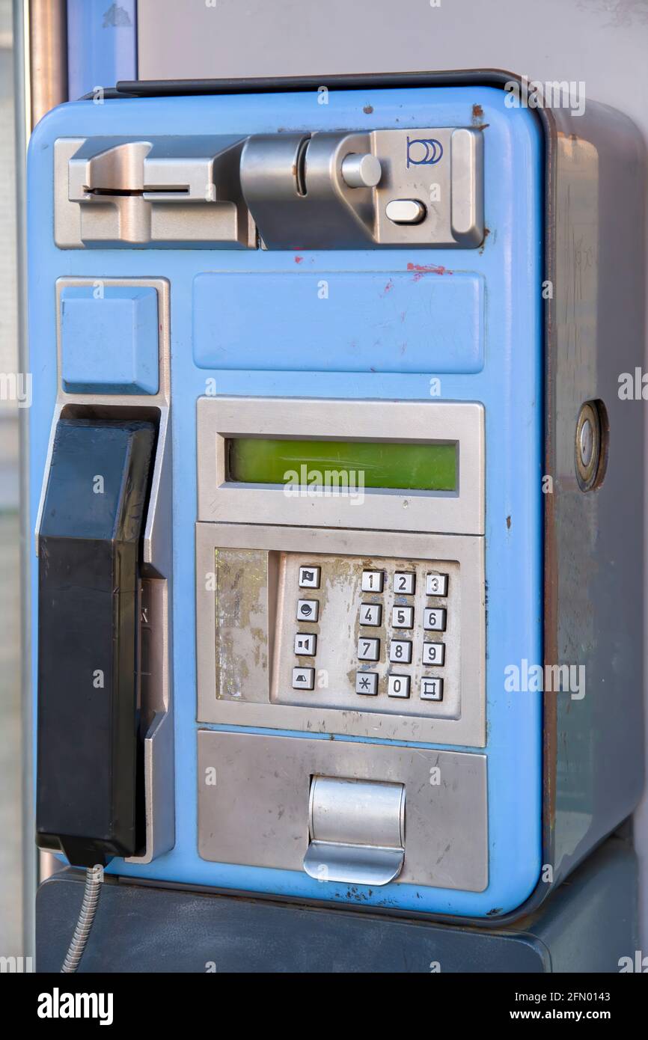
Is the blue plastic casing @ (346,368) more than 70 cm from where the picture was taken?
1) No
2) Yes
2
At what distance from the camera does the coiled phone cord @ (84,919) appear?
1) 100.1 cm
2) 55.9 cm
1
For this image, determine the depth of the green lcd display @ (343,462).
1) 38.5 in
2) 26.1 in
1
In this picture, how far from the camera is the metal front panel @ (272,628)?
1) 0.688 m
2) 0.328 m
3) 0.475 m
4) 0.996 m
4
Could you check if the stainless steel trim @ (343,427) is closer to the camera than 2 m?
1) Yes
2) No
1
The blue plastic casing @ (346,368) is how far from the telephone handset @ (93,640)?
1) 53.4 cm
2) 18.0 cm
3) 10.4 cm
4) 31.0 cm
2
